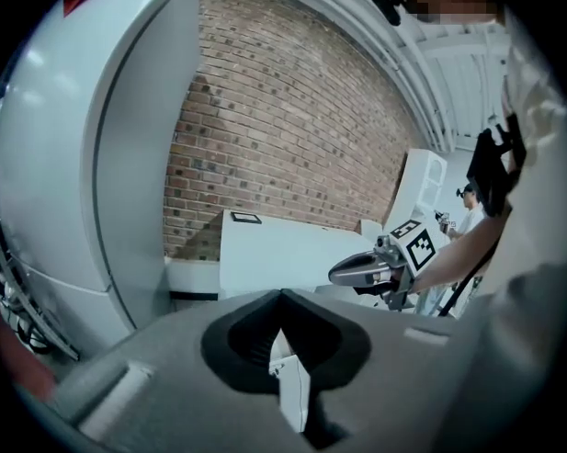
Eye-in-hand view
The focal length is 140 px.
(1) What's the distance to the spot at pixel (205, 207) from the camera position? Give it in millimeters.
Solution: The camera is 741mm from the spot at pixel (205, 207).
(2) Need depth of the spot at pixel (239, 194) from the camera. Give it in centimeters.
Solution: 79.3cm or so.
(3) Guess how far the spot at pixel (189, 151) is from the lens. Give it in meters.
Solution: Somewhere near 0.589m.
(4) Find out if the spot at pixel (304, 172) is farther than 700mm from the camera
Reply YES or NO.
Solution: YES
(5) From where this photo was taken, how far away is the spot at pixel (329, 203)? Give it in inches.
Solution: Looks like 43.2in.
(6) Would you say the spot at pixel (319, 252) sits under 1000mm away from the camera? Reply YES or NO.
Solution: YES
